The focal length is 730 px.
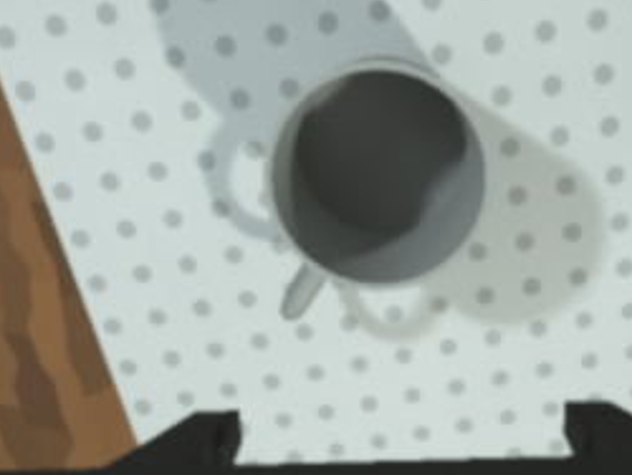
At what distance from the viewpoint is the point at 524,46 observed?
343 mm

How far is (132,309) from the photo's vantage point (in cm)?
39.6

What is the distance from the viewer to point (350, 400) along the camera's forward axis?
0.398 meters

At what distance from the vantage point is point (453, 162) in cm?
35.5

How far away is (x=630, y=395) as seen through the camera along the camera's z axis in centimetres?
38.1

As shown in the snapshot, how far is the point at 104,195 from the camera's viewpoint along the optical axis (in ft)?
1.252

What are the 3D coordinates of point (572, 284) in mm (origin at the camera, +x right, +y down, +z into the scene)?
(134, 24, 369)

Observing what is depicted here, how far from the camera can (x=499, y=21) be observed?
1.119 ft

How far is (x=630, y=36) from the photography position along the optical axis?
33.6 cm
